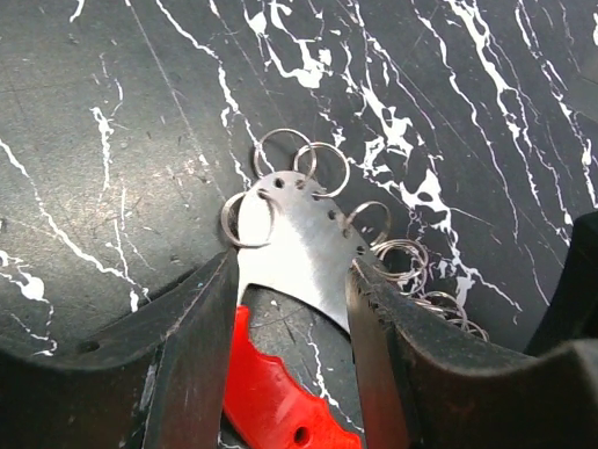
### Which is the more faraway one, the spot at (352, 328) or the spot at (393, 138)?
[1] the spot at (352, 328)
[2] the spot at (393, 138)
2

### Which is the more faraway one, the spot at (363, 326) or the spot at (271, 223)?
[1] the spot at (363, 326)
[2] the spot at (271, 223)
2

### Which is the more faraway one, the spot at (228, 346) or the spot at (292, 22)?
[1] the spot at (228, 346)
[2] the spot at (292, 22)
2

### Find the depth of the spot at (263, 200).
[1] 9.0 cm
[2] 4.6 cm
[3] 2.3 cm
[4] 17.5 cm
4

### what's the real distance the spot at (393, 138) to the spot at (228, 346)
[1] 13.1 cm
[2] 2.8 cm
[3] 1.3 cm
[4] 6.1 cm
1

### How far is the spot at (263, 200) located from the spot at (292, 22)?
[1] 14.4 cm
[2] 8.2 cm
2

